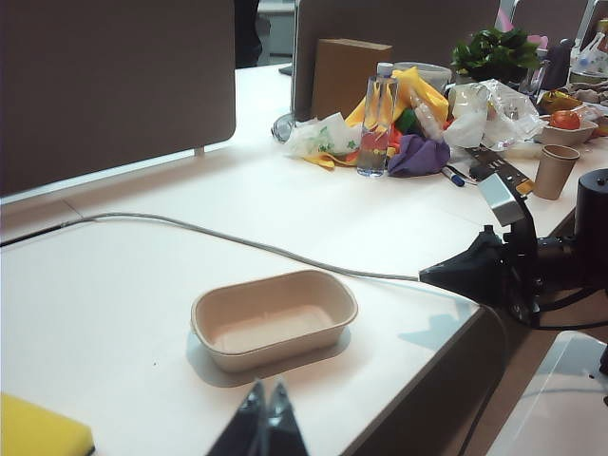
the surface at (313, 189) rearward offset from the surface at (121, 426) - 47.9 cm
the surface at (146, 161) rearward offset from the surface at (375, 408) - 49.0 cm
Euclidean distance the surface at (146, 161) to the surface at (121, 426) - 65.1 cm
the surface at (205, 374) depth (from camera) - 47.2 cm
